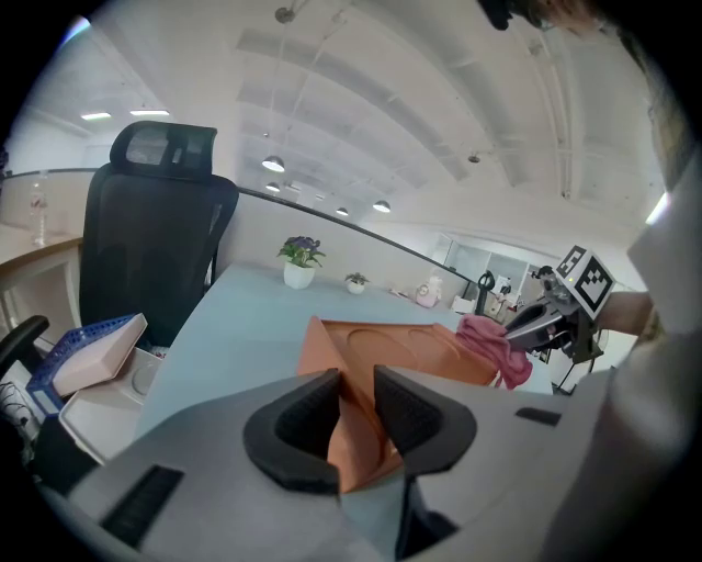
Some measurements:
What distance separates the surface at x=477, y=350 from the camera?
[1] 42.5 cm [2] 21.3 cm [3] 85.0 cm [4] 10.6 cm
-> 2
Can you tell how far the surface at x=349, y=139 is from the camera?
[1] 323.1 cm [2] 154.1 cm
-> 1
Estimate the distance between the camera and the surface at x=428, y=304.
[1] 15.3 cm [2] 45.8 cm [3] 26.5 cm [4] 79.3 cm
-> 4
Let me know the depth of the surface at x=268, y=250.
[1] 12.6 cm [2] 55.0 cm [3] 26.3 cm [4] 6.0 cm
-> 2
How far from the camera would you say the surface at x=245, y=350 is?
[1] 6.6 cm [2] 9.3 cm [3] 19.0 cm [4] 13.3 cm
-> 3
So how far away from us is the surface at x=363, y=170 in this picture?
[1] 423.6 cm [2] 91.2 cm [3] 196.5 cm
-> 1
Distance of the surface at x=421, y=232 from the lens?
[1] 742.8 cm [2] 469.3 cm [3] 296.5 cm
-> 2
